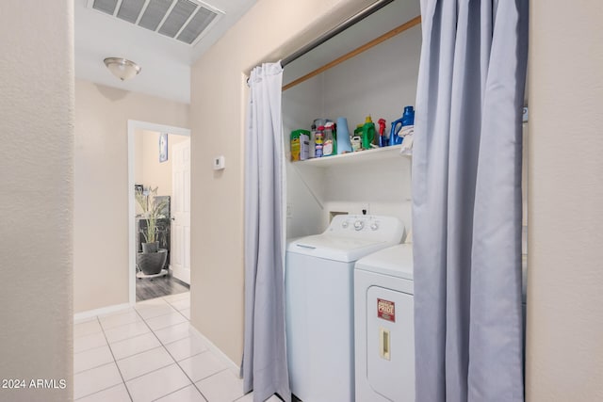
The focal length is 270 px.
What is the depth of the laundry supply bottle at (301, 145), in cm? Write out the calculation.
Opposite edges: (300, 129), (300, 160)
Real size ≈ 24.5 cm
Apparent size = 160 − 129 = 31 px
Depth = focal length × real size ÷ apparent size = 270 × 24.5 ÷ 31 = 213.4 cm
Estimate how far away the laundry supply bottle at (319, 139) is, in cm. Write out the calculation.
Opposite edges: (319, 125), (318, 157)
Real size ≈ 24.4 cm
Apparent size = √((319 − 318)² + (157 − 125)²) = 32 px
Depth = focal length × real size ÷ apparent size = 270 × 24.4 ÷ 32 = 205.9 cm
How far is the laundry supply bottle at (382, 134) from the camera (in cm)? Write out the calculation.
Opposite edges: (382, 118), (383, 147)
Real size ≈ 19.5 cm
Apparent size = √((383 − 382)² + (147 − 118)²) = 29 px
Depth = focal length × real size ÷ apparent size = 270 × 19.5 ÷ 29 = 181.6 cm
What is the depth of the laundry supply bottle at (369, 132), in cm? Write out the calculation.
Opposite edges: (369, 115), (367, 149)
Real size ≈ 22.8 cm
Apparent size = √((369 − 367)² + (149 − 115)²) = 34 px
Depth = focal length × real size ÷ apparent size = 270 × 22.8 ÷ 34 = 181.1 cm
